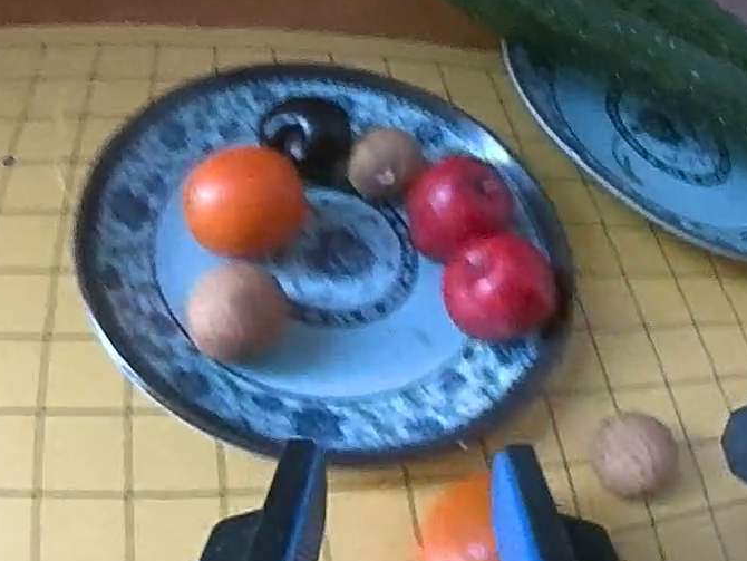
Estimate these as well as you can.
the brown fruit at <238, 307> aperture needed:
0.025m.
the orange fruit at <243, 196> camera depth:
0.175m.
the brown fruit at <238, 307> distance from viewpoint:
0.161m.
